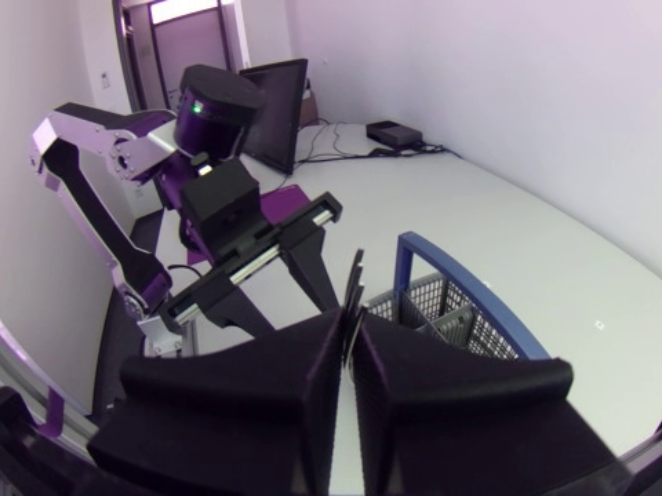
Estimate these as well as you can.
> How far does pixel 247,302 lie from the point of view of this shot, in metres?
~0.200 m
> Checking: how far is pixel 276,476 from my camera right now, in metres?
~0.029 m
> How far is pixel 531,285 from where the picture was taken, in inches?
~19.1 in
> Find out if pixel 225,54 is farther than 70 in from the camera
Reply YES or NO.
YES
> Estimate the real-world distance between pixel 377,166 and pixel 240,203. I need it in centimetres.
~87.5 cm
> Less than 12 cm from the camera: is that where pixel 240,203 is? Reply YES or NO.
NO
